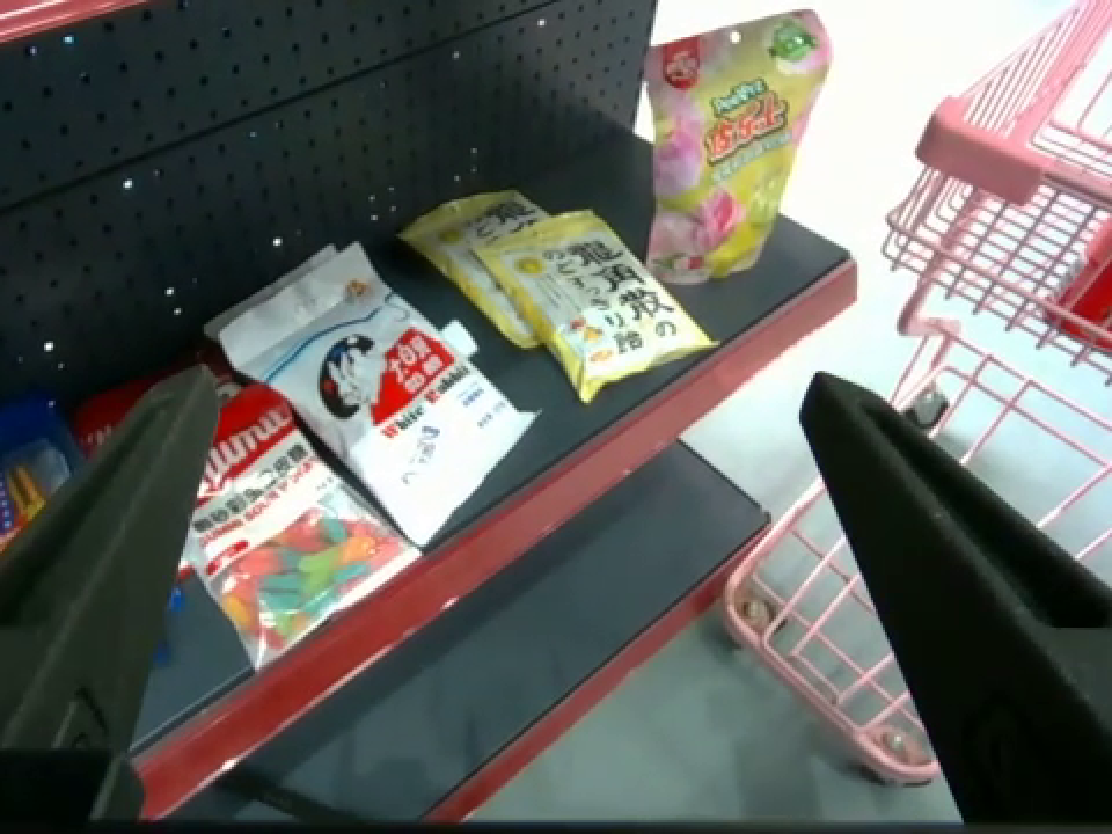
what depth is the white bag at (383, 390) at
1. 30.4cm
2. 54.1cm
2
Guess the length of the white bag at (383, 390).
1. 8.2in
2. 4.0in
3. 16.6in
1
